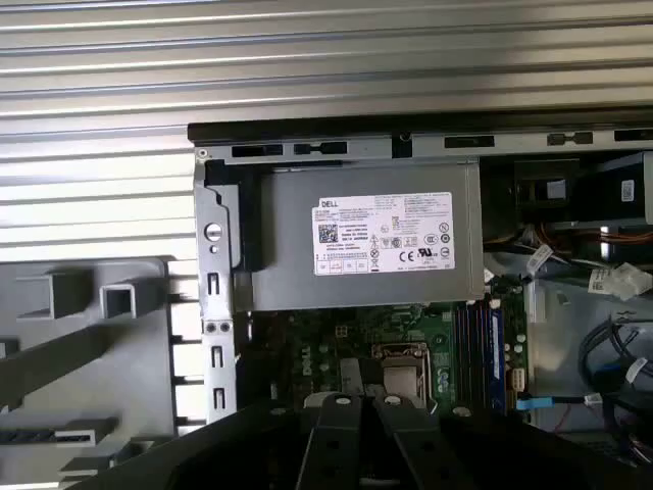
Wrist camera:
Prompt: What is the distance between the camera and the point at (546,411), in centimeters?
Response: About 38.4 cm.

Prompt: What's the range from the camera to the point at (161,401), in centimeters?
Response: About 37.8 cm.

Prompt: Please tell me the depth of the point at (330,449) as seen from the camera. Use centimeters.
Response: About 8.8 cm.

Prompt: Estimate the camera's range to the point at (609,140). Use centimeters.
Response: About 21.4 cm.

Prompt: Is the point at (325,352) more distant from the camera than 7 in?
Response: Yes.

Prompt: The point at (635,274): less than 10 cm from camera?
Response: No.

